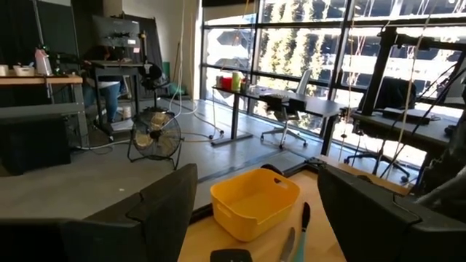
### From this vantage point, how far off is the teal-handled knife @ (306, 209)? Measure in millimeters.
About 636 mm from the camera.

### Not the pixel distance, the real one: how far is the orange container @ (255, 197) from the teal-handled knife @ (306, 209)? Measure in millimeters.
About 143 mm.

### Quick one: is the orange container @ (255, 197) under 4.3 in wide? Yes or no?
No.

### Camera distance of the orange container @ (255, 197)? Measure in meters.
Around 0.661 m.

